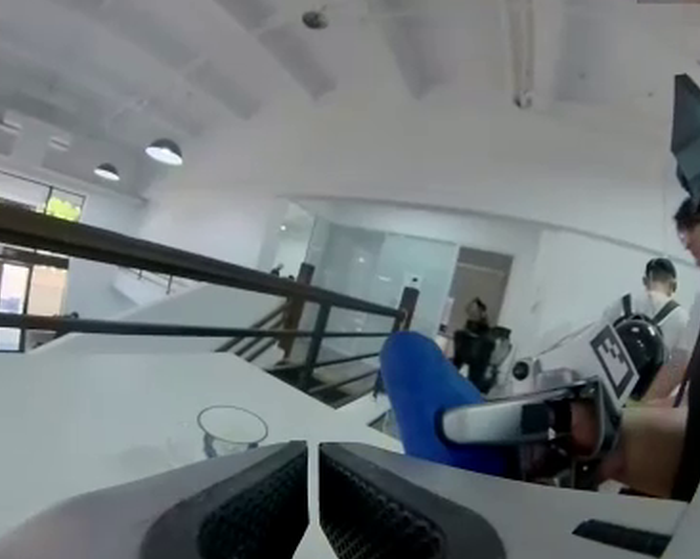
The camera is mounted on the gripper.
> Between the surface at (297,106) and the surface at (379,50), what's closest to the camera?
surface at (379,50)
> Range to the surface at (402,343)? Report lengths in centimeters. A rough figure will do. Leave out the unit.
21
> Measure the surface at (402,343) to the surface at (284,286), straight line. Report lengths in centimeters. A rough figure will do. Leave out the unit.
102
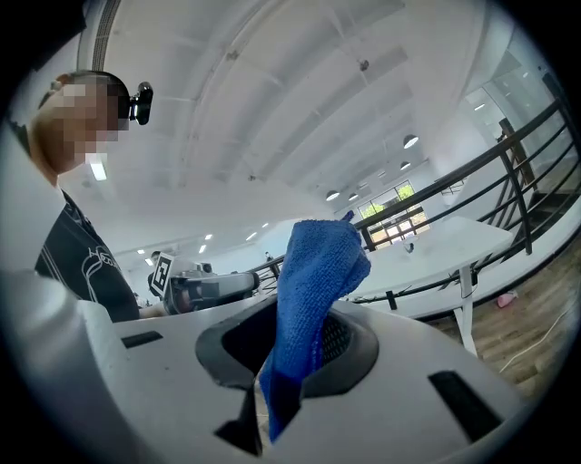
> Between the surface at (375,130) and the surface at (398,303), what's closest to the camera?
surface at (398,303)
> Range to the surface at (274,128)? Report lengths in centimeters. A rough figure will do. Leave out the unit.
290
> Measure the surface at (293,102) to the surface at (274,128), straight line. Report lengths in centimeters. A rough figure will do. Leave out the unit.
75
